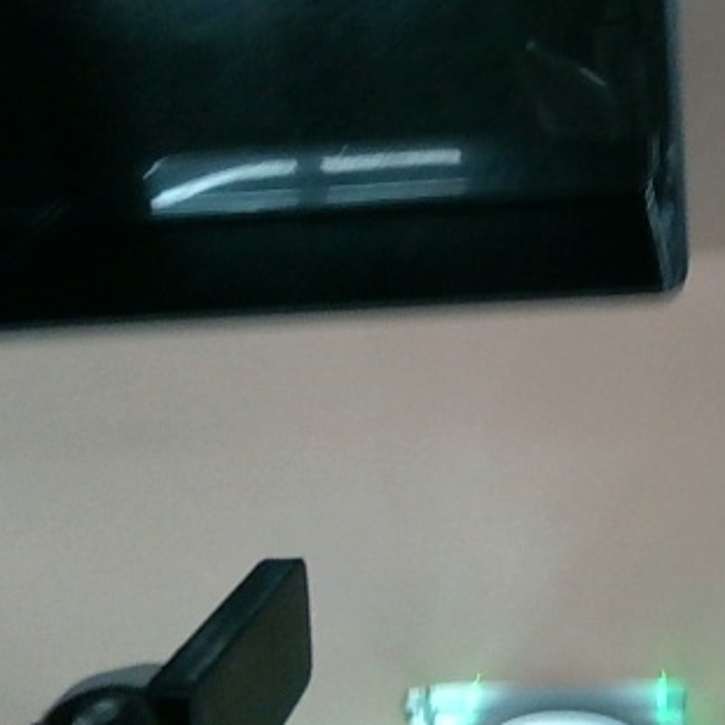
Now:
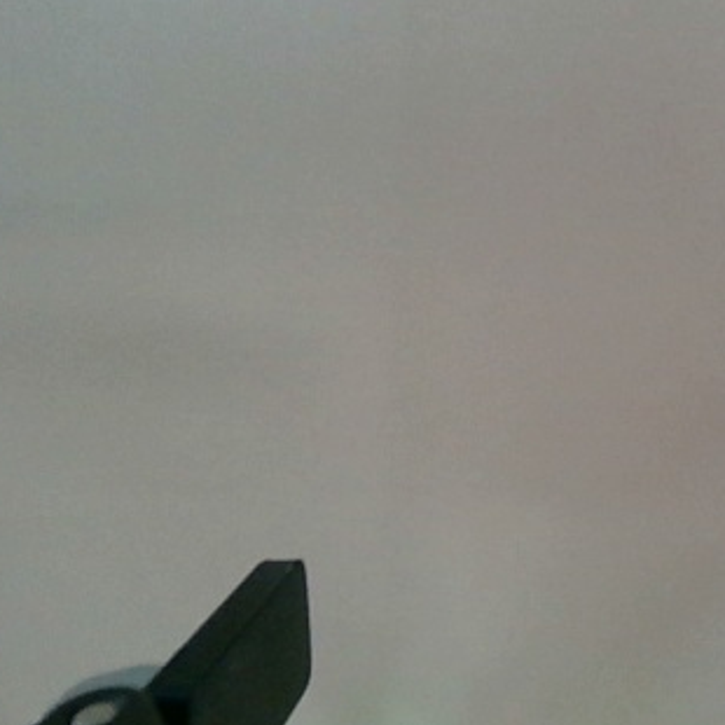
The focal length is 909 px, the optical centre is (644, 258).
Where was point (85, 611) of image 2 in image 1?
[95, 574]
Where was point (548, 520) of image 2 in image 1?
[576, 440]
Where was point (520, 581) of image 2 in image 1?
[555, 505]
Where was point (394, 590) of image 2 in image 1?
[417, 526]
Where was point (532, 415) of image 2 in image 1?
[538, 329]
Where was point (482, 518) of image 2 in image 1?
[501, 445]
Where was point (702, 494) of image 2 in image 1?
out of view
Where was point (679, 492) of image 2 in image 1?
out of view
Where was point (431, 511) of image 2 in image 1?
[441, 443]
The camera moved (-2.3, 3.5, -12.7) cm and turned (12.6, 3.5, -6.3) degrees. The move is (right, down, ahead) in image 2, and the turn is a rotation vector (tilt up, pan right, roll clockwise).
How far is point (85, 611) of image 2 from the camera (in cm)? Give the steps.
Match in image 1: (95, 574)
Lens distortion: too large to triangulate
Depth by eye ≈ 63.5 cm
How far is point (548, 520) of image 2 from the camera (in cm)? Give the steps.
Match in image 1: (576, 440)
Lens distortion: small
With the camera's turn undone = (576, 440) rotated by (-12.6, -3.5, 6.3) degrees = (480, 650)
Parallax in y = 650 - 520 = 130 px
Pixels from centre = 650 - 258 = 392 px
Depth = (focal length * move down - pixels from centre * move ahead) / parallax = (909 * 3.5 - 392 * (-12.7)) / 130 = (3181.5 - (-4978.4)) / 130 = 8159.9 / 130 = 62.8 cm
